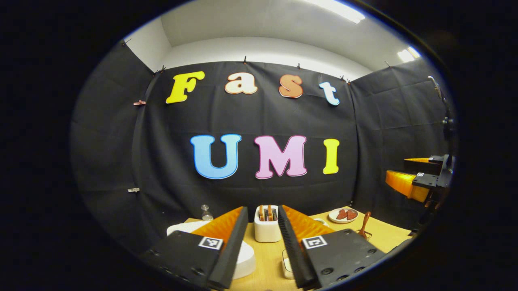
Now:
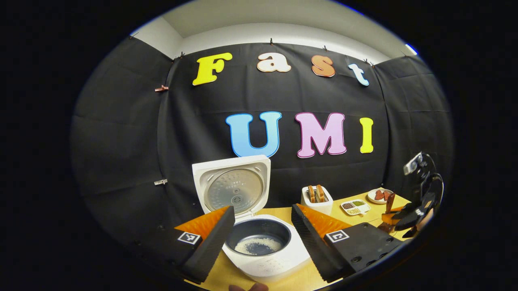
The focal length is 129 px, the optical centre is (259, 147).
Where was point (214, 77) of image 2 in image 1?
[185, 97]
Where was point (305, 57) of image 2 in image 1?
[274, 77]
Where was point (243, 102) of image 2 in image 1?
[207, 123]
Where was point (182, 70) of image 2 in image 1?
[160, 86]
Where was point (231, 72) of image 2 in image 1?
[200, 92]
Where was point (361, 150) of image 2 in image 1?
[325, 171]
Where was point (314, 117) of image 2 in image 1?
[274, 140]
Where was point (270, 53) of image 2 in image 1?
[240, 73]
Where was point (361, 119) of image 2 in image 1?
[325, 141]
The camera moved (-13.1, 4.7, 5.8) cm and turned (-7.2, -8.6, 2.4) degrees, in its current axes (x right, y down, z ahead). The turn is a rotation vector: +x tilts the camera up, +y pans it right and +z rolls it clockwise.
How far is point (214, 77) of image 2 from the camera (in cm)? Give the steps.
In image 1: (185, 97)
Lens distortion: too large to triangulate
Estimated depth: about 72.9 cm
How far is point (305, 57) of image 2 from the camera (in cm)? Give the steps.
In image 1: (274, 77)
Lens distortion: too large to triangulate
Estimated depth: about 71.3 cm
